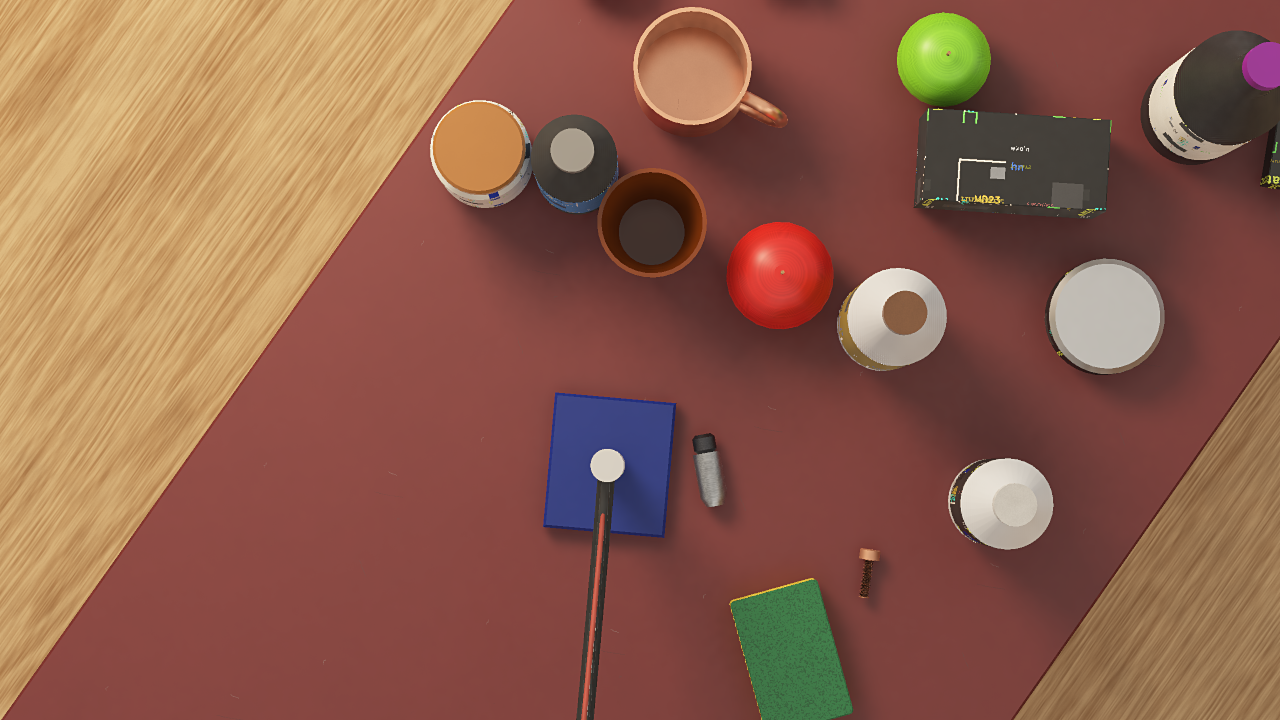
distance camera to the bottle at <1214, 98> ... 7.2 ft
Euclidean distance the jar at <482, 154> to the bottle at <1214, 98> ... 1.7 ft
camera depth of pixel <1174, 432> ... 7.8 ft
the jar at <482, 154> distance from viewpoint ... 7.5 ft
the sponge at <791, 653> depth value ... 7.7 ft
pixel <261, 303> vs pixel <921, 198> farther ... pixel <261, 303>
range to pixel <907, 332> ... 7.2 ft
